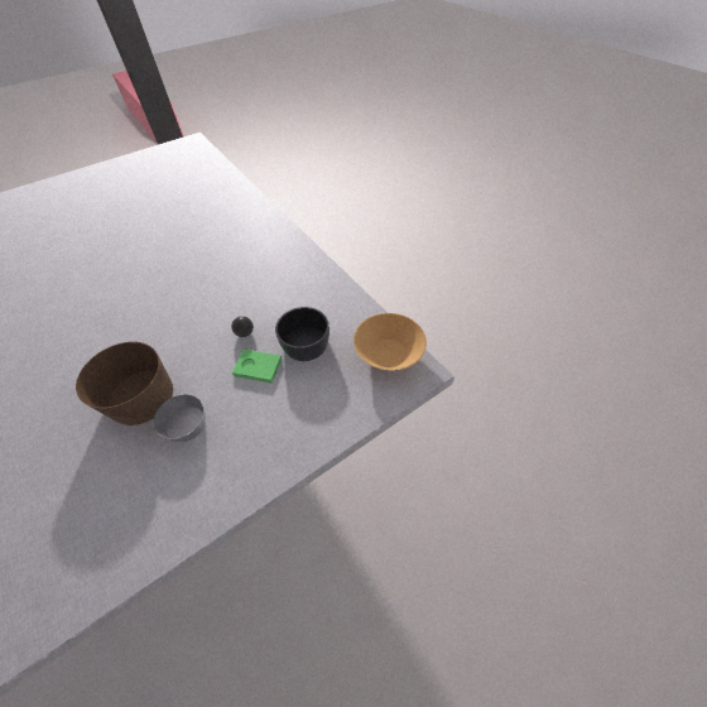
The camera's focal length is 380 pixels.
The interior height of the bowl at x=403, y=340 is 4.2 cm.
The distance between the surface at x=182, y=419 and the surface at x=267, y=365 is 17.2 cm.
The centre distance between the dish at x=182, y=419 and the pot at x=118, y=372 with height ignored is 11.4 cm.
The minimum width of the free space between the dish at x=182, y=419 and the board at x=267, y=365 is 7.9 cm.
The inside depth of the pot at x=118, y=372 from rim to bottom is 7.6 cm.
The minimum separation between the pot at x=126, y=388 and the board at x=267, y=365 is 10.8 cm.
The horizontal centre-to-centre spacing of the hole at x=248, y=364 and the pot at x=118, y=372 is 19.9 cm.
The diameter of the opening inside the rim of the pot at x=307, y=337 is 9.4 cm.
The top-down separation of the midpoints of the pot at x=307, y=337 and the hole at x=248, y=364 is 11.7 cm.
